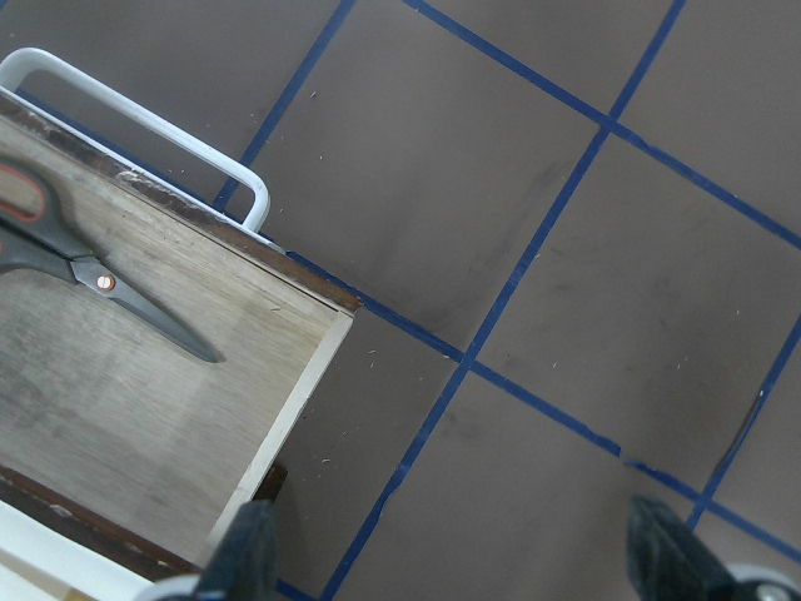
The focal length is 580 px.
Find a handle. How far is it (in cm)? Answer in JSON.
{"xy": [29, 200], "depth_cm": 35.0}
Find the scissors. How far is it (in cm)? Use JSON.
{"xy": [38, 241], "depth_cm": 34.9}
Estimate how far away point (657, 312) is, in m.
0.499
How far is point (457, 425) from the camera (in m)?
0.488
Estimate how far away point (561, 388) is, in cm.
49.3
